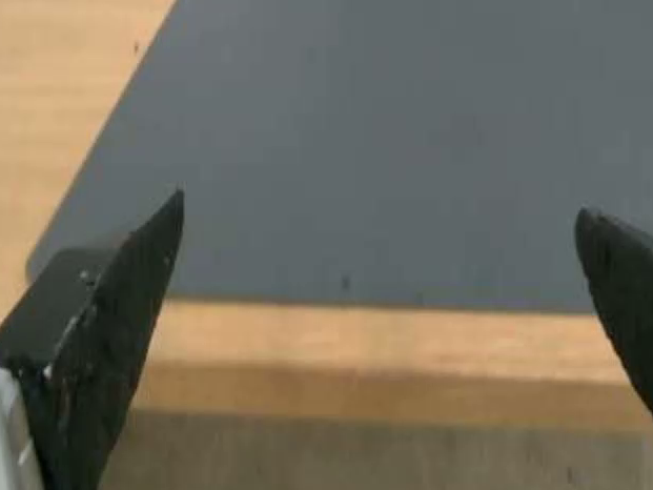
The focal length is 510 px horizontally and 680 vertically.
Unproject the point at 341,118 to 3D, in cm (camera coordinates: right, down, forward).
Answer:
(0.8, -5.1, 27.4)

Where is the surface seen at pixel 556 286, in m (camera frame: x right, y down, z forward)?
(0.091, 0.012, 0.200)

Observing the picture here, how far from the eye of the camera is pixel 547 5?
39.0 cm

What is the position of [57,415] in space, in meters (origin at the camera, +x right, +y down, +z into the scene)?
(-0.041, 0.019, 0.078)

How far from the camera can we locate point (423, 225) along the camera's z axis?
0.723ft

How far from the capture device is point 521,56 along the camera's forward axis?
0.330 m

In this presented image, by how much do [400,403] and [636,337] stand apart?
0.328 ft

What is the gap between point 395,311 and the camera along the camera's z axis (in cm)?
19.2

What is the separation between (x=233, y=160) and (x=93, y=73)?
12.1cm

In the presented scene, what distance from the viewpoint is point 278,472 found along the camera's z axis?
999mm

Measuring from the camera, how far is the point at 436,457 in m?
1.026

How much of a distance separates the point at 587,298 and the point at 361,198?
9.8 cm

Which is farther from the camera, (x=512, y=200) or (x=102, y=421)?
(x=512, y=200)

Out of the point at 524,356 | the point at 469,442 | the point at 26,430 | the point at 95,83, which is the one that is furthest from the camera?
the point at 469,442

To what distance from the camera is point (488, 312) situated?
0.192m

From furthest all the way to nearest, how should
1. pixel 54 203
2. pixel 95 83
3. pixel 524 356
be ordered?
pixel 95 83 → pixel 54 203 → pixel 524 356

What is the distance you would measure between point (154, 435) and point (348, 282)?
37.81 inches

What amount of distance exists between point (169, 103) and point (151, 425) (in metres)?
0.903

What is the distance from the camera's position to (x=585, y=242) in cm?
12.0

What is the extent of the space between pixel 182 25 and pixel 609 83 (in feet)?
0.912

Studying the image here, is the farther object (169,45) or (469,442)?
(469,442)

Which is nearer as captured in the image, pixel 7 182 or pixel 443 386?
pixel 443 386

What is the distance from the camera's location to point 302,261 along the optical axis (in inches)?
8.07
